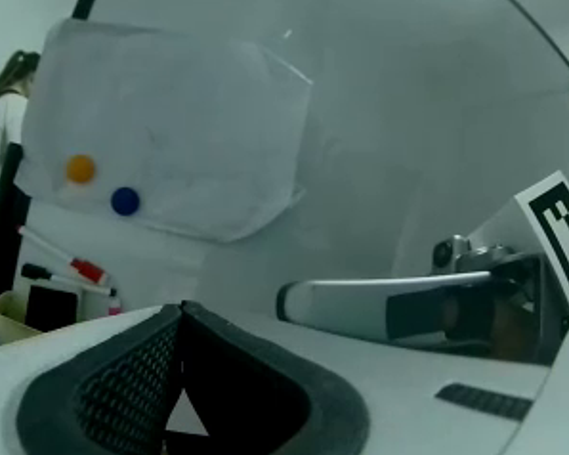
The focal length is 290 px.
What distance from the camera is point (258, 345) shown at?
0.314ft

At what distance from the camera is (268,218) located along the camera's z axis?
0.309 m

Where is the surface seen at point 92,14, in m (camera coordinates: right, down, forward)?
(-0.193, -0.233, 0.209)

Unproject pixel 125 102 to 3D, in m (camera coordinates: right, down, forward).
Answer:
(-0.153, -0.124, 0.238)

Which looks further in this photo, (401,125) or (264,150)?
(401,125)

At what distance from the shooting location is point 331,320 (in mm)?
151

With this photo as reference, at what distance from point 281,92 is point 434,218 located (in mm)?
296

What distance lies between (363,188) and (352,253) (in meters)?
0.080

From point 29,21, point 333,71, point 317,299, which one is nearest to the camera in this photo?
point 317,299

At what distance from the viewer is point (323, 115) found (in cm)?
34.1

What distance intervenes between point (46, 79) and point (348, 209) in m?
0.378

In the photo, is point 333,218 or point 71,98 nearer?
point 71,98

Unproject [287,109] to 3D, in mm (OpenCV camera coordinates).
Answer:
(8, -118, 287)

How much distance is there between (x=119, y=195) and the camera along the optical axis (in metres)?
0.255

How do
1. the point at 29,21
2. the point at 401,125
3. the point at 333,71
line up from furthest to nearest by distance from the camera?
1. the point at 29,21
2. the point at 401,125
3. the point at 333,71

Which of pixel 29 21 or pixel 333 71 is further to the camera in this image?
pixel 29 21

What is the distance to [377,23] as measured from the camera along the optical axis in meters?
0.362

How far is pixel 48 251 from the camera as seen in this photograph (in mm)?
239

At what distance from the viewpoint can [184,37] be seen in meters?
0.241

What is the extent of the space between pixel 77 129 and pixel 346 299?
279mm

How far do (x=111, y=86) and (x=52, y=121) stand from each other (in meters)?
0.074

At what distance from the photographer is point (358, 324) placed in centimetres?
14.9

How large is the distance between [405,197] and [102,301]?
1.300 feet
